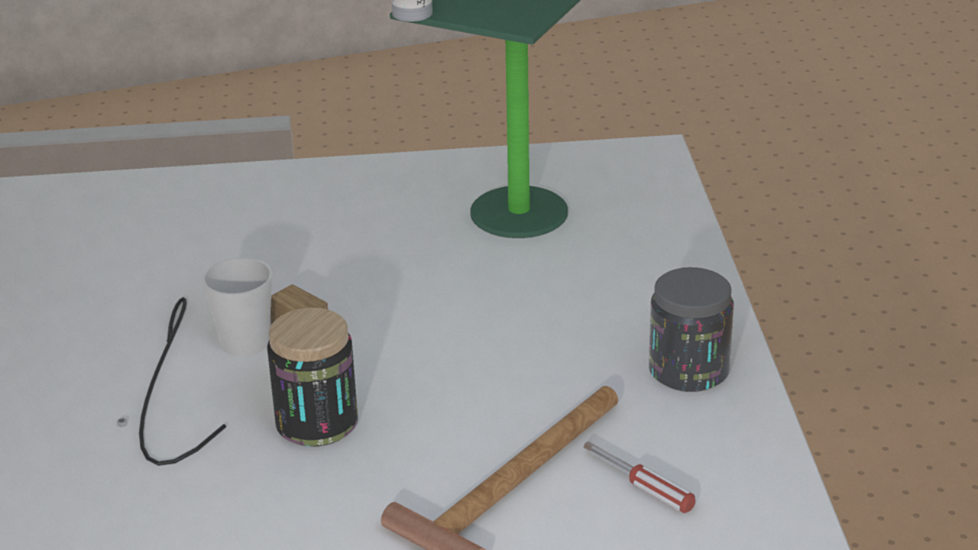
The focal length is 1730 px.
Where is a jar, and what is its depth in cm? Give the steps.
Position in the image: (312, 376)
Edges: (306, 307), (317, 446)
Size in pixels = sqrt((317 - 306)^2 + (446 - 307)^2) = 139 px
Actual size ≈ 14.2 cm
Distance = focal length * actual size / size in pixels = 1730 * 14.2 / 139 = 176.7 cm
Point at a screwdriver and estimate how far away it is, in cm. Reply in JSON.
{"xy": [649, 480], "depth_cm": 168.6}
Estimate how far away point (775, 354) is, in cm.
308.5
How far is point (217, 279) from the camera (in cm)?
191.8
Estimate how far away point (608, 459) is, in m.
1.725
